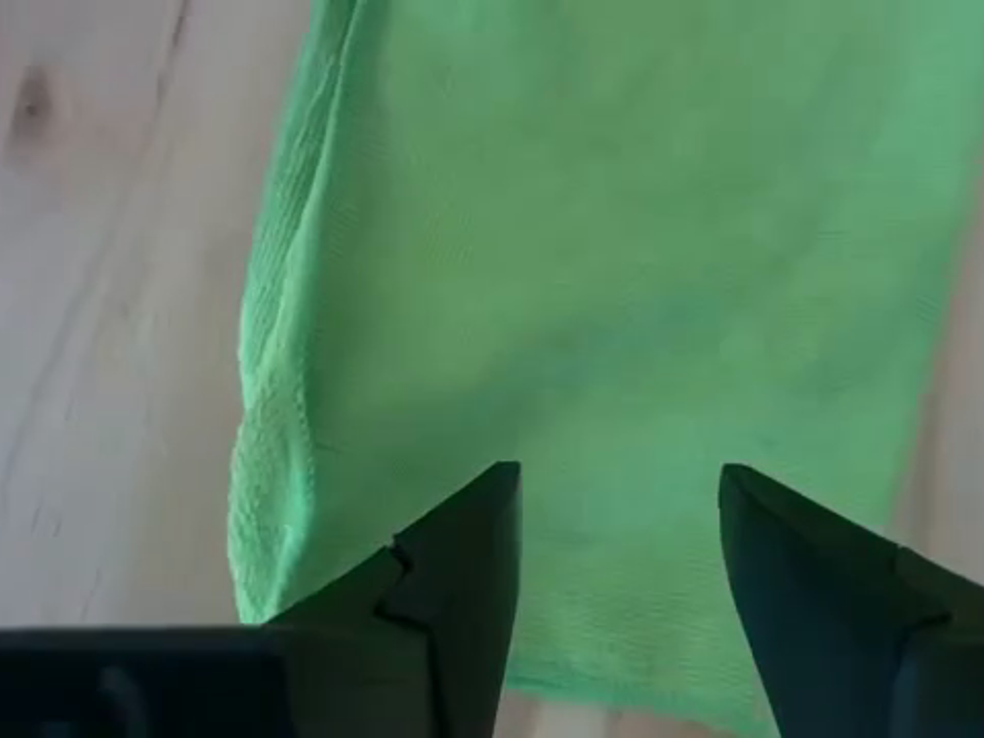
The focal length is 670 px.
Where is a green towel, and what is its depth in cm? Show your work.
Location: (618, 308)
Endpoints: (252, 245), (928, 380)
Apparent size = √((928 − 252)² + (380 − 245)²) = 689 px
Physical size ≈ 20.0 cm
Depth = focal length × physical size ÷ apparent size = 670 × 20.0 ÷ 689 = 19.4 cm
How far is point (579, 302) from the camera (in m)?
0.186
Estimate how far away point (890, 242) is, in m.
0.205
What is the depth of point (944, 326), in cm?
20.8
